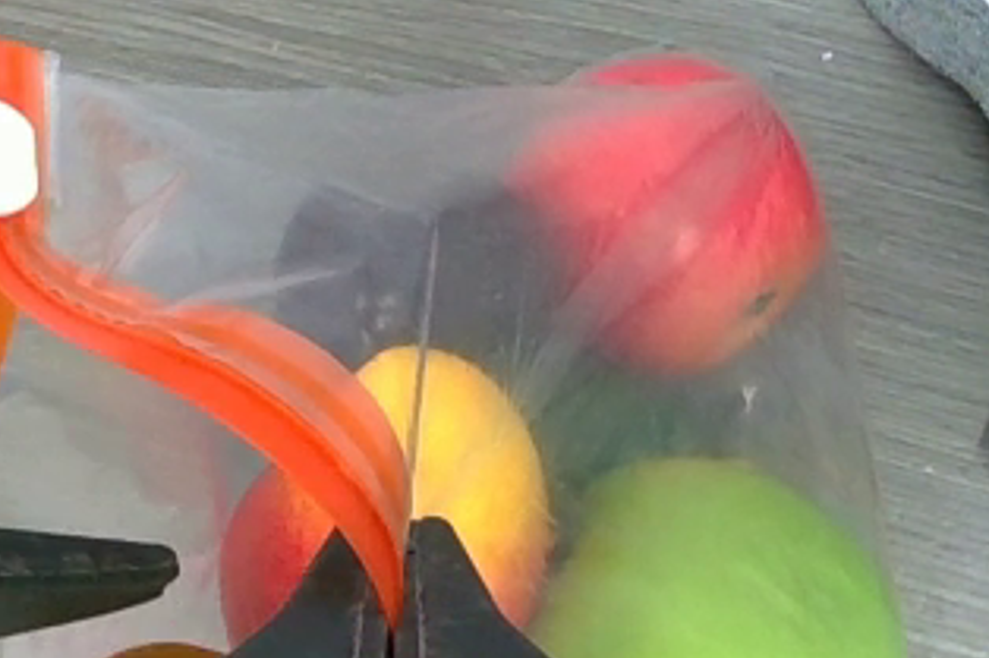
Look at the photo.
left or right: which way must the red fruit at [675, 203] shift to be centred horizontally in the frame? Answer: Left.
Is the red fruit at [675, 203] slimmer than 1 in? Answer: No.
